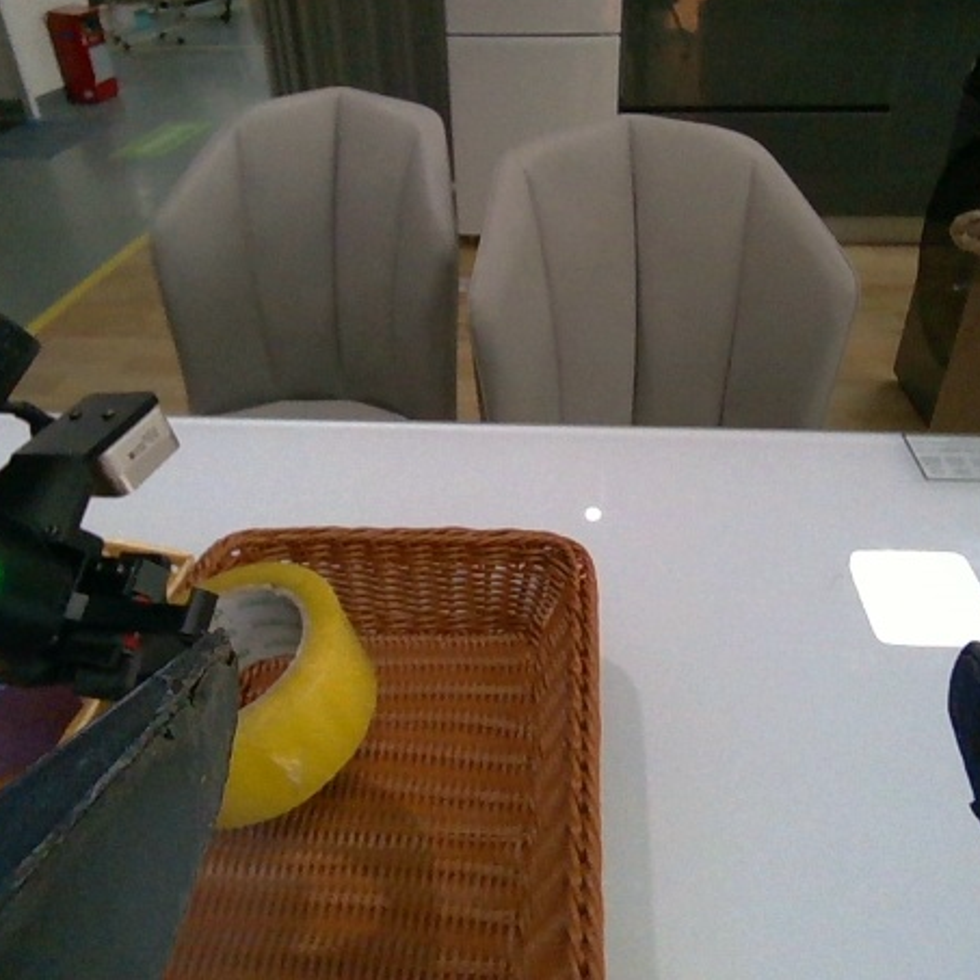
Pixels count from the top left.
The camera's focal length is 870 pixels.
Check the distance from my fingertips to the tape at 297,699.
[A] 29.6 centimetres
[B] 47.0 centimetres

[A] 29.6 centimetres

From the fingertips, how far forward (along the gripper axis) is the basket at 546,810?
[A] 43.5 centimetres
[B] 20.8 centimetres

[B] 20.8 centimetres

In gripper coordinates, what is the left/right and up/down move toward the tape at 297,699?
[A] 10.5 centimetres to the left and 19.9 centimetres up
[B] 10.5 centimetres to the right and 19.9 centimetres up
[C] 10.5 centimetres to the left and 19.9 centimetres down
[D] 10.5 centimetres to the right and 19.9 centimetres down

[C] 10.5 centimetres to the left and 19.9 centimetres down

